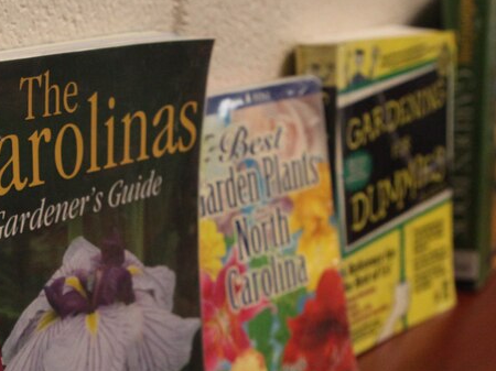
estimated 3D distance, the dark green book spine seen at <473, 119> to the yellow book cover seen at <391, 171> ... 13.2 centimetres
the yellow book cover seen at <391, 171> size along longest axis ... 23.1 centimetres
